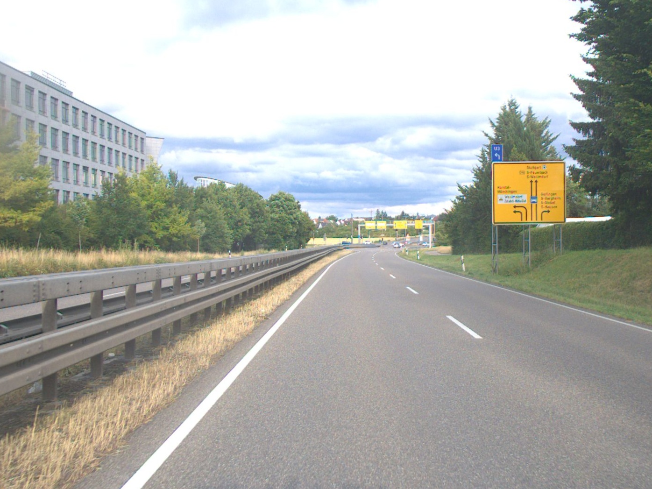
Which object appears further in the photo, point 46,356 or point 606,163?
point 606,163

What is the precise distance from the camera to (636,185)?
131 ft

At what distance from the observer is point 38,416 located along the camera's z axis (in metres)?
6.71

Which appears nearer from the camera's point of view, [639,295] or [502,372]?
[502,372]

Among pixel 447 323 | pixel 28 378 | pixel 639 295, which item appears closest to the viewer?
pixel 28 378

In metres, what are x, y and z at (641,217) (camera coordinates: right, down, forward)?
(18.02, -1.46, 42.08)

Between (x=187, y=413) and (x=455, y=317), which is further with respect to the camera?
(x=455, y=317)

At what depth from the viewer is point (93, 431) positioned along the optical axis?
19.6 ft

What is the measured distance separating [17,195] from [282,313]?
1266 inches

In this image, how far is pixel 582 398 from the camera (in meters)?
7.50

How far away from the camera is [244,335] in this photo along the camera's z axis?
12626mm

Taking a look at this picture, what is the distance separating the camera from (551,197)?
1600 inches

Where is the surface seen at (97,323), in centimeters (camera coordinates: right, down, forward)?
(-214, 71, 722)

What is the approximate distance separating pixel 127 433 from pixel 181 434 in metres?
0.41

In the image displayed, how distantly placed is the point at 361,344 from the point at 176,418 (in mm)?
5251

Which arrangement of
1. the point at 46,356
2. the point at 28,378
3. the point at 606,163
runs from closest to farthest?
the point at 28,378 < the point at 46,356 < the point at 606,163

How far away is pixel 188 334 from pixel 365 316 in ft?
16.7

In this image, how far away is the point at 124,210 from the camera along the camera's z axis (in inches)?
2897

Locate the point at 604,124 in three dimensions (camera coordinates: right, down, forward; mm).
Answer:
(15944, -6570, 42390)

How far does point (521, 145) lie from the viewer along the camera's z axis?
71384 millimetres

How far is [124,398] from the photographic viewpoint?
7199 mm

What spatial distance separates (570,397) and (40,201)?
45.0m

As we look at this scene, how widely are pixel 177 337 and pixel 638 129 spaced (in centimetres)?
1571
